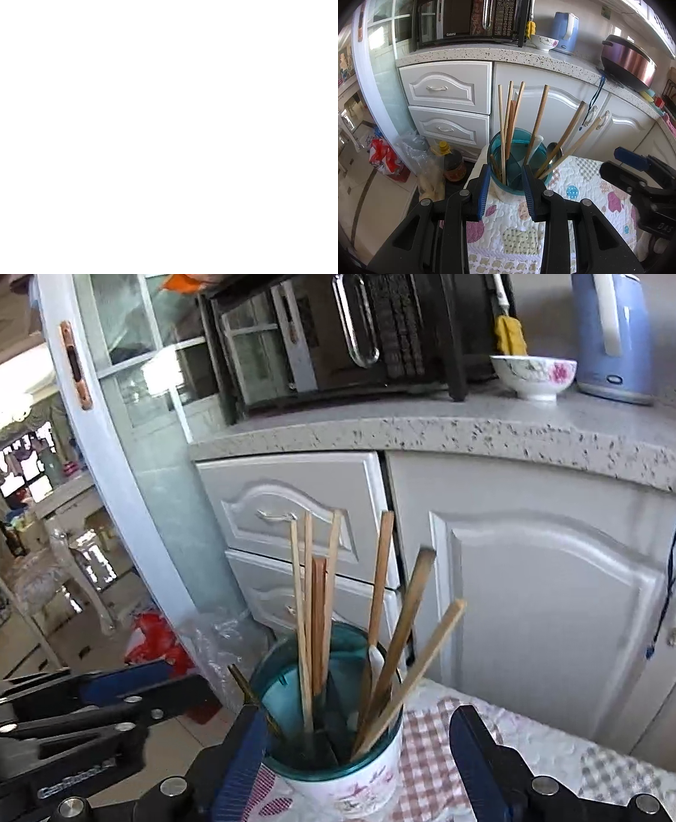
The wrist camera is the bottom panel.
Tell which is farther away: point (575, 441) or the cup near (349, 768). point (575, 441)
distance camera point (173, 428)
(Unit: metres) 0.758
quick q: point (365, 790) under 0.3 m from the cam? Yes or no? yes
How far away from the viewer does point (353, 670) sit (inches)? 11.6
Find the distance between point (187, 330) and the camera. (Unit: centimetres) 72.8
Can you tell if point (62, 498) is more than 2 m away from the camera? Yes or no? no
